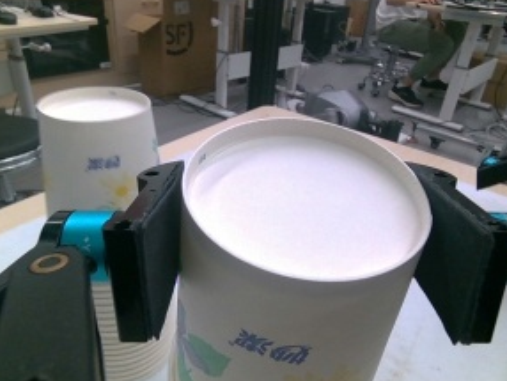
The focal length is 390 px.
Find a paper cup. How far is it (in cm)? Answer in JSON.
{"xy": [98, 144], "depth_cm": 17.6}
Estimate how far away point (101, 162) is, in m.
0.18
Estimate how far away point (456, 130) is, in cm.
249.5
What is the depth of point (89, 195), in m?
0.19
